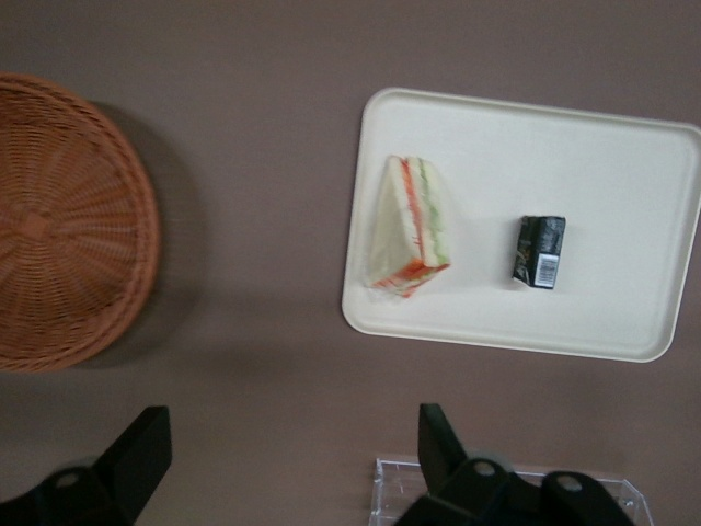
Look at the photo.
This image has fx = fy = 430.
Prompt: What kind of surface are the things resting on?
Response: A plain brownish-grey surface

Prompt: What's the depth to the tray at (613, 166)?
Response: about 46 cm

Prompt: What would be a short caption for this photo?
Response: Wrapped sandwich and small black package on a tray

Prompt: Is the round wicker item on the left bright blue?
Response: No, the round wicker item is reddish brown.

